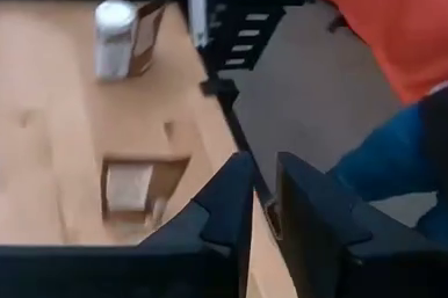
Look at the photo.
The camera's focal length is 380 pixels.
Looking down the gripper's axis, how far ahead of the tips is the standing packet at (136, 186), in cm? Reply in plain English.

Depth-wise, along the approach, the standing packet at (136, 186) lies in front of the fingers by 20.9 centimeters.

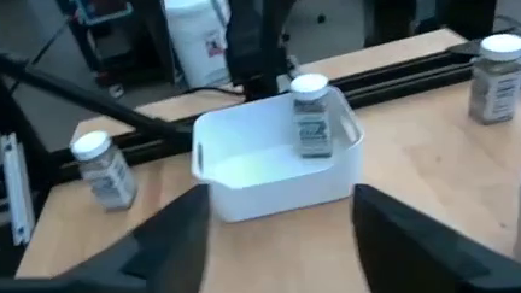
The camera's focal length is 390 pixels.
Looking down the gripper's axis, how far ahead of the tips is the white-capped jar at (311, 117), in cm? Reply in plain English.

Depth-wise, along the approach, the white-capped jar at (311, 117) lies in front of the fingers by 36.8 centimeters.

